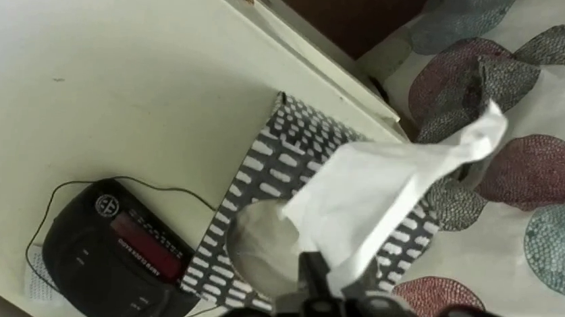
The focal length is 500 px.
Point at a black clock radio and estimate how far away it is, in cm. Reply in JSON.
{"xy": [115, 255], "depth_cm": 40.5}
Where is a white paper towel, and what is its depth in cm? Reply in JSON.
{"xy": [370, 184], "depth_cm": 15.1}
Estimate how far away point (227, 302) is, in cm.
31.7
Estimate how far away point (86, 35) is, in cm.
37.4
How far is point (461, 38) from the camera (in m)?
0.69
